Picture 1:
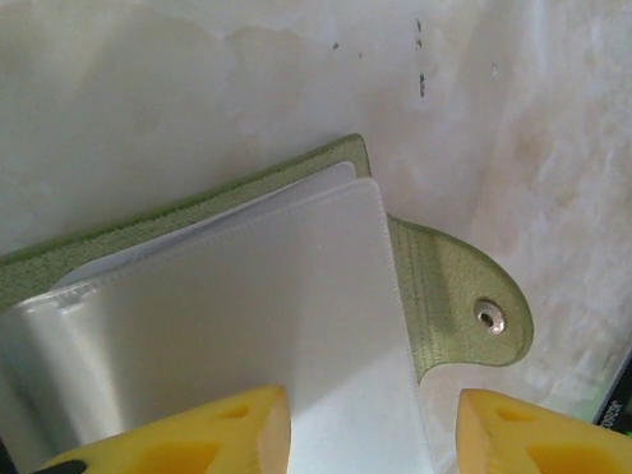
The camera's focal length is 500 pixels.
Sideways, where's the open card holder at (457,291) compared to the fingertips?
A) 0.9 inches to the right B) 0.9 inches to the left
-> A
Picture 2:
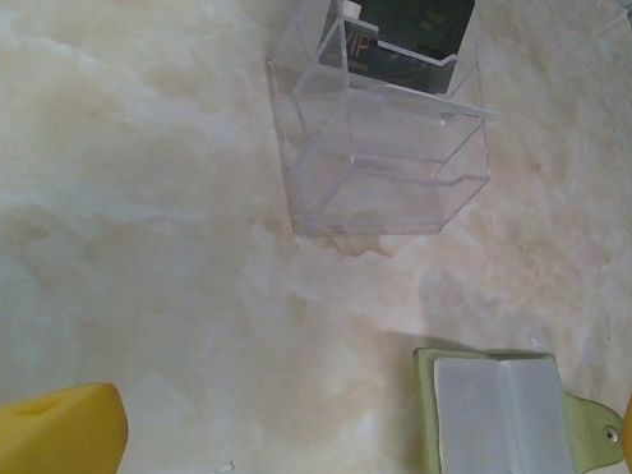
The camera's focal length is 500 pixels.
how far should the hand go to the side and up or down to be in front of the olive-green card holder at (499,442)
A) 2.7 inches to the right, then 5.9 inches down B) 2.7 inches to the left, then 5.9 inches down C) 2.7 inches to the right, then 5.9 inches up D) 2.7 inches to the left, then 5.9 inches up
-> A
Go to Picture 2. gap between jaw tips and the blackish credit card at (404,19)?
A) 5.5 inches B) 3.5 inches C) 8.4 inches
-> C
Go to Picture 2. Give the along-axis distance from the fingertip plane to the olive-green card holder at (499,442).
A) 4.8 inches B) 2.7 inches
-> A
